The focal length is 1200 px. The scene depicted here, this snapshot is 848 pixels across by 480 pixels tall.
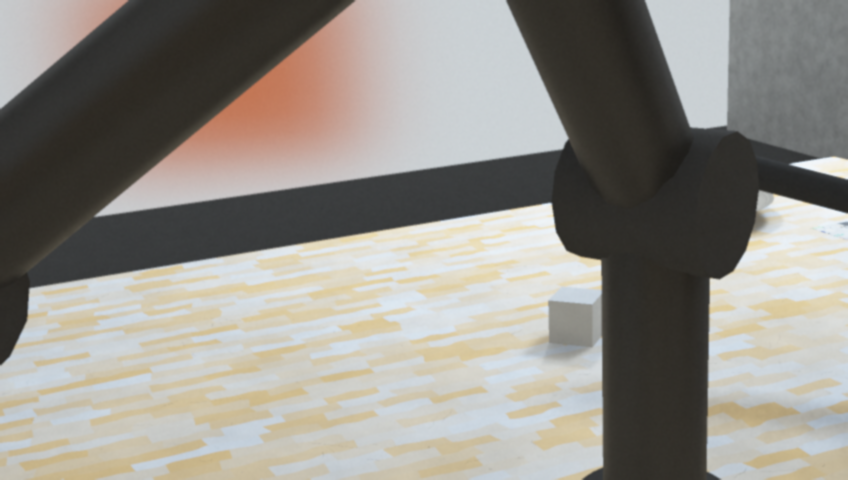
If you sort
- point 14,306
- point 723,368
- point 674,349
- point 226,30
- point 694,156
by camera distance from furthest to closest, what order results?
point 723,368
point 674,349
point 694,156
point 14,306
point 226,30

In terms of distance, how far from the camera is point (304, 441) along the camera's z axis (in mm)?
726

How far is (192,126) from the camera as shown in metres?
0.41

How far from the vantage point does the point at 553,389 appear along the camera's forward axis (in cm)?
78.4

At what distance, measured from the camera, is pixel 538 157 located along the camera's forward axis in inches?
227.20

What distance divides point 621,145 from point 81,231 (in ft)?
15.12

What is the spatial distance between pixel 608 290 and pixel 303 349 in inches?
15.24

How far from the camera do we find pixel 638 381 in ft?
1.74

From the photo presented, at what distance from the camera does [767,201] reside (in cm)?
113.9

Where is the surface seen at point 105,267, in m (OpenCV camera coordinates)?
(-1.148, 0.099, 4.341)

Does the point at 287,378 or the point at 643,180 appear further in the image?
the point at 287,378

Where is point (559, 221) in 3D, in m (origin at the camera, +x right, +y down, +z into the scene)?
(0.059, -0.008, 0.528)

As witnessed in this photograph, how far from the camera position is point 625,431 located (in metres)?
0.54

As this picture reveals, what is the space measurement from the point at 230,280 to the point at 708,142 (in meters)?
0.62

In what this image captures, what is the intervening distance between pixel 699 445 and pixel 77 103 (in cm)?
31.4

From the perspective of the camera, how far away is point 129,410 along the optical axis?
78.4 centimetres

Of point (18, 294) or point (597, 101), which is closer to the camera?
point (18, 294)

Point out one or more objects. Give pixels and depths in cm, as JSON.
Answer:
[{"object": "block", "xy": [575, 316], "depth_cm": 85.0}]
